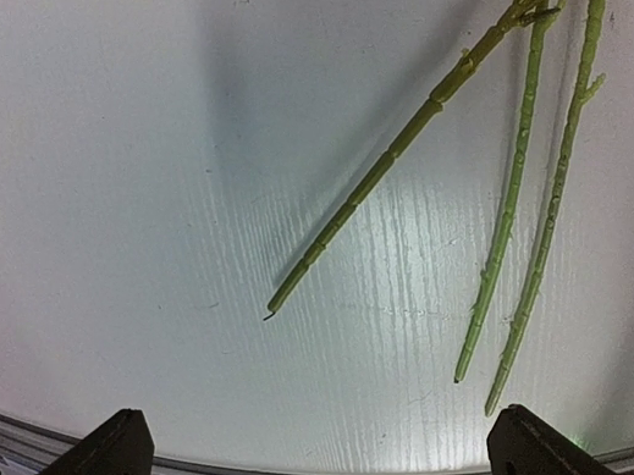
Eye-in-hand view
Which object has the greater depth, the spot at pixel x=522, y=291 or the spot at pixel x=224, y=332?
The spot at pixel x=224, y=332.
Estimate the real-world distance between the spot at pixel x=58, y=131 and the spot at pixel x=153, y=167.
6.6 cm.
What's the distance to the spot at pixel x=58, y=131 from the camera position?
19.5 cm.
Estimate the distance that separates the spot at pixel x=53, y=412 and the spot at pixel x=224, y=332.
23.6 cm.
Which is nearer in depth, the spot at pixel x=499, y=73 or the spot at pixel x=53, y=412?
The spot at pixel x=499, y=73.
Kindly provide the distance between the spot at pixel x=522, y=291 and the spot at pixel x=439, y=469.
14.5 cm.
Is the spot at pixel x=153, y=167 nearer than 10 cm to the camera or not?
No.
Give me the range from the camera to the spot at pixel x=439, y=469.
24.6 cm.
